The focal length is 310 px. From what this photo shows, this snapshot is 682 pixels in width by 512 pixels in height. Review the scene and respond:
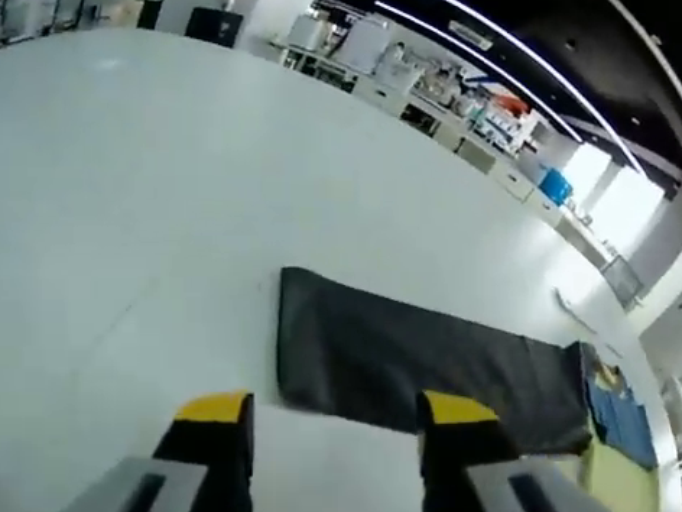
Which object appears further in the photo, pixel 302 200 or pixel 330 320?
pixel 302 200

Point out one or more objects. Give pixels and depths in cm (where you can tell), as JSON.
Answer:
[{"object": "dark rectangular template", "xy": [422, 363], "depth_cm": 18.8}, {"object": "garment", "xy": [619, 443]}, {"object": "broad white tabletop", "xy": [77, 219], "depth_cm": 15.2}]

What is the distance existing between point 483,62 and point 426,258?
22.098 feet

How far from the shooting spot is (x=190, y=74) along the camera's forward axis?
497 mm

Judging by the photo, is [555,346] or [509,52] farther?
[509,52]

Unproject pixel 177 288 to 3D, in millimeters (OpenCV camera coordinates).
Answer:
(-95, 18, 158)

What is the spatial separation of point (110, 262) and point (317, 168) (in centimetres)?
26.3

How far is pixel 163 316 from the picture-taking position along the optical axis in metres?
0.141

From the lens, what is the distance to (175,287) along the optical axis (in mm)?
158

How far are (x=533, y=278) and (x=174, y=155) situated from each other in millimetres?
516

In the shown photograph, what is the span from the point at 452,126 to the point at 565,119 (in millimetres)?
5206

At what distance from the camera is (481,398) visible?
18.6cm

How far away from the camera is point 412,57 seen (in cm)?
522.6

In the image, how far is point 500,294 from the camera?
32.0 centimetres

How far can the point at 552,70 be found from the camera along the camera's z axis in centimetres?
331.8

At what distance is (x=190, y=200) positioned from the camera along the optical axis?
222 mm

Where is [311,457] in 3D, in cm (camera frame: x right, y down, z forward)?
(-1.4, 9.5, 12.0)
